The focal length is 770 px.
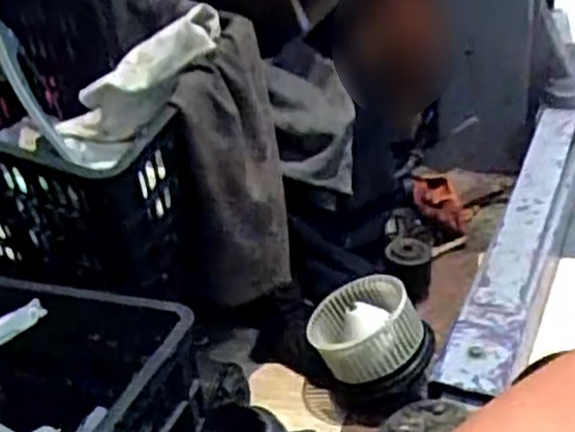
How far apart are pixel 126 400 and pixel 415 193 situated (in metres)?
0.826

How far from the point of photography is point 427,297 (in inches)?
48.32

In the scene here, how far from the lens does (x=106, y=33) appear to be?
108.3 cm

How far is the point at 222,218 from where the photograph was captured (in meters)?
0.991

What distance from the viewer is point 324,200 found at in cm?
118.9

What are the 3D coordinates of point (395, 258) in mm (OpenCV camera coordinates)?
(176, 69, 1248)

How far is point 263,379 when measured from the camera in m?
1.105

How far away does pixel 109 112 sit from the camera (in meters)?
0.997

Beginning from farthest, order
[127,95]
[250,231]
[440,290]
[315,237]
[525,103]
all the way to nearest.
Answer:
[525,103]
[440,290]
[315,237]
[250,231]
[127,95]

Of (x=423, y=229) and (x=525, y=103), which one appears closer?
(x=423, y=229)

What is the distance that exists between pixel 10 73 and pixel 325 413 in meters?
0.623

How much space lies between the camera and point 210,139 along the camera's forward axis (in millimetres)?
906

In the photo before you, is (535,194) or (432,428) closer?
(432,428)

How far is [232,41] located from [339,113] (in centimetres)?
31.2

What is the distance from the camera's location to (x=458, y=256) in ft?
4.378

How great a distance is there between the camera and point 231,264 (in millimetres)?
1032

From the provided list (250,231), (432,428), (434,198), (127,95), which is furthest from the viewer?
(434,198)

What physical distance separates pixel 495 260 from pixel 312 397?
32.5 centimetres

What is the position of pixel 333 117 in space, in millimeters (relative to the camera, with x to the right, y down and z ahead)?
(72, -155, 1199)

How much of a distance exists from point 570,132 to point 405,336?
2.053 ft

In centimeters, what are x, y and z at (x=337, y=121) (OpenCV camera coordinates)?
(7.9, -14.8, 119.9)

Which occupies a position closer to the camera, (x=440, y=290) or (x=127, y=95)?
(x=127, y=95)

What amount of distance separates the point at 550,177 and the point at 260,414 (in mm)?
708
